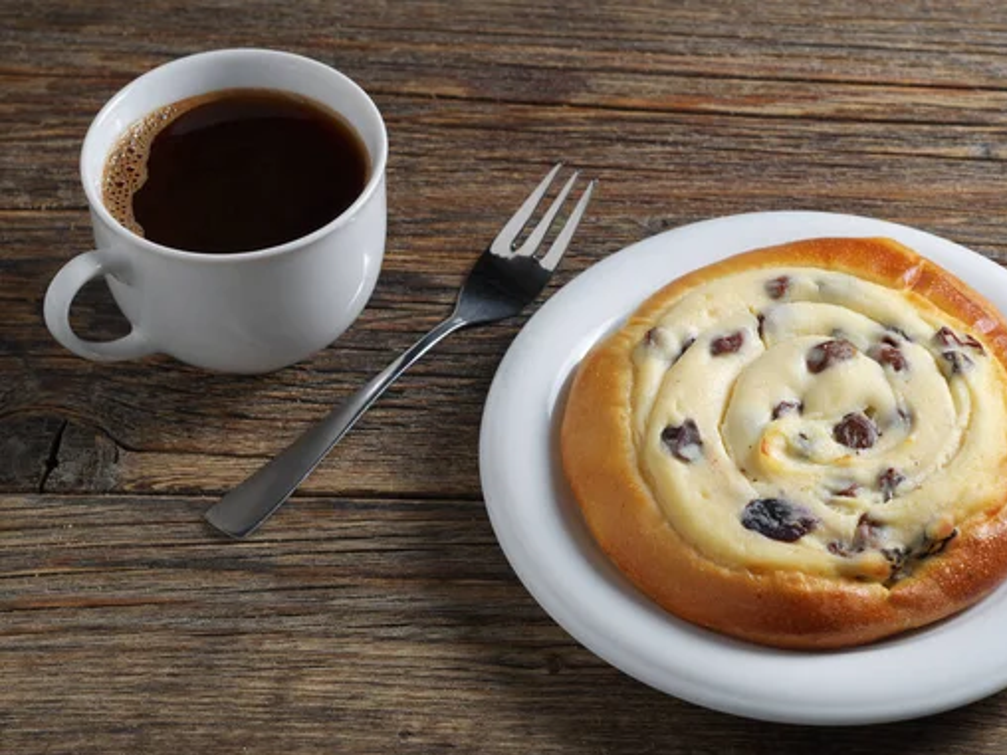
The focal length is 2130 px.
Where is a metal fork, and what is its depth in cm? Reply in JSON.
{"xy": [472, 308], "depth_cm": 67.7}
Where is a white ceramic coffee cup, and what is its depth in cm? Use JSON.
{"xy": [228, 284], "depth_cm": 60.1}
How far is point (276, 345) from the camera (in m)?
0.635
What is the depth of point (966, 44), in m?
0.809
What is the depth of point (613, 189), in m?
0.735
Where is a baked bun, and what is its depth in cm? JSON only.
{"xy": [811, 444], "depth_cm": 57.7}
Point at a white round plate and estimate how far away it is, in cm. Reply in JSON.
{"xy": [772, 670], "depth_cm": 54.7}
